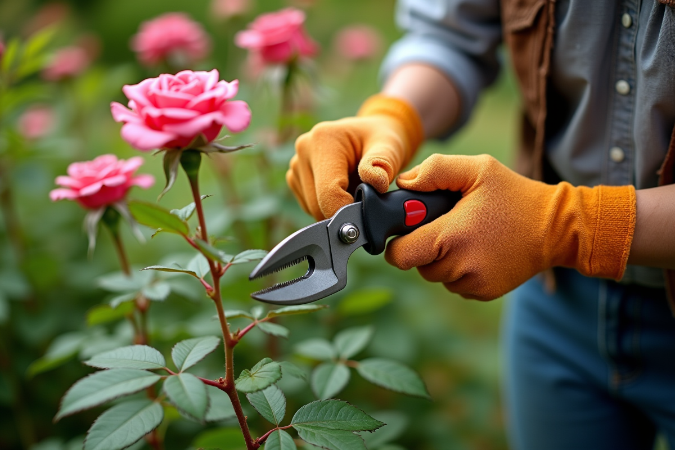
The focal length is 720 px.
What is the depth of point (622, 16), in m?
0.537
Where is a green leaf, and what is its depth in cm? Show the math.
Position in the image: (104, 389)
Opposite edges: (54, 418), (156, 374)
Size in the image = √((156 - 54)² + (418 - 374)²) = 111 px
Actual size ≈ 6.8 cm
Depth = focal length · actual size / size in the image = 720 · 6.8 / 111 = 44.1 cm
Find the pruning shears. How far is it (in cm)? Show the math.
Position in the image: (345, 239)
Opposite edges: (252, 294), (459, 193)
Size in the image = √((459 - 252)² + (294 - 193)²) = 230 px
Actual size ≈ 15.8 cm
Depth = focal length · actual size / size in the image = 720 · 15.8 / 230 = 49.5 cm
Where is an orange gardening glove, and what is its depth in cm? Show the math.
Position in the image: (513, 227)
Opposite edges: (394, 239), (632, 229)
Size in the image = √((632 - 394)² + (239 - 229)²) = 238 px
Actual size ≈ 16.9 cm
Depth = focal length · actual size / size in the image = 720 · 16.9 / 238 = 51.1 cm
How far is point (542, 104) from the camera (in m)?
0.604
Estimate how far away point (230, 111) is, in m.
0.444
